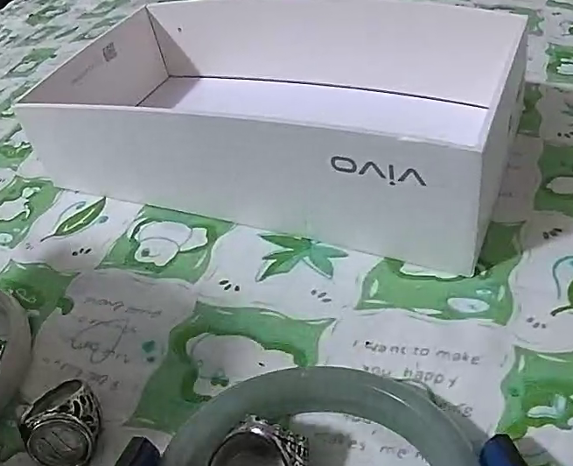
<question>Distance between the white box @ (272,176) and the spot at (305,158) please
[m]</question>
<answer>About 0.015 m.</answer>
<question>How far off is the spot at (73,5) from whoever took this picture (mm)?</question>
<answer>About 477 mm.</answer>
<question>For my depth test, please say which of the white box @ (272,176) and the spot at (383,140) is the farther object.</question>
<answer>The white box @ (272,176).</answer>
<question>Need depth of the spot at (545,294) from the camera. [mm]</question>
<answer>About 140 mm.</answer>
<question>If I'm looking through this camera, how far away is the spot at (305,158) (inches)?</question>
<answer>About 5.8 in.</answer>
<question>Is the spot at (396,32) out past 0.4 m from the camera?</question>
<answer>Nope.</answer>
